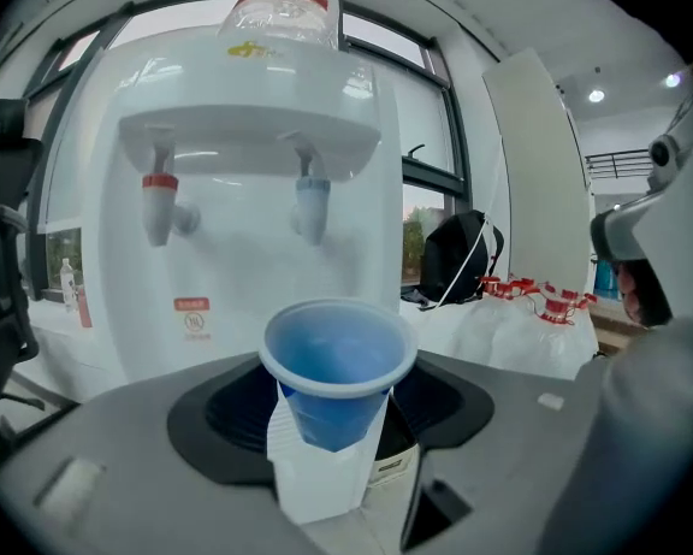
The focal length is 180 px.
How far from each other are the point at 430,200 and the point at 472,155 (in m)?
0.43

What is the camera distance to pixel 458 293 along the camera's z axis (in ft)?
2.36

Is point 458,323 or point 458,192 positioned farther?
point 458,192

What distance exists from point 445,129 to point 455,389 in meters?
1.47

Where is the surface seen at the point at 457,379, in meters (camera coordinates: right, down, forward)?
(0.041, 0.038, 0.057)

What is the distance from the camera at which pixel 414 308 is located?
27.71 inches

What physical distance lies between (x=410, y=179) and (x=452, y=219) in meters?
0.32

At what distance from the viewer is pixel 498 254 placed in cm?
70.1

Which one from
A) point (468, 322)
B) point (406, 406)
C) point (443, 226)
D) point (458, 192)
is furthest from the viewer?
point (458, 192)

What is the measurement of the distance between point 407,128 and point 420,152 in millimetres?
154

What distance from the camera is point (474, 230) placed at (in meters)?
0.64

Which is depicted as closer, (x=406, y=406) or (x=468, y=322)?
(x=406, y=406)

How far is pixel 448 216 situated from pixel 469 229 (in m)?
0.52

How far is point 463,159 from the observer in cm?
93.6

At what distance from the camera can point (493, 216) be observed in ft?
2.84

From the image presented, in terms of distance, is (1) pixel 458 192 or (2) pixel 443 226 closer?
(2) pixel 443 226

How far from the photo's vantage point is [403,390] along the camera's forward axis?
7.5 centimetres

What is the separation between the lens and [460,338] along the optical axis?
0.66m

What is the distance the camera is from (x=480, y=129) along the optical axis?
79.6 centimetres

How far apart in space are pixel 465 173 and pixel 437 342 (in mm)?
1034

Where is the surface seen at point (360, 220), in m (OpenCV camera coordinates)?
(0.013, -0.053, 0.165)

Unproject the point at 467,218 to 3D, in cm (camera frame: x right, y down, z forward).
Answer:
(50.8, -24.0, 66.9)

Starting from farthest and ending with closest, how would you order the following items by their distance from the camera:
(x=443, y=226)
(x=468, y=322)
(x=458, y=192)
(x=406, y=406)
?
(x=458, y=192), (x=443, y=226), (x=468, y=322), (x=406, y=406)
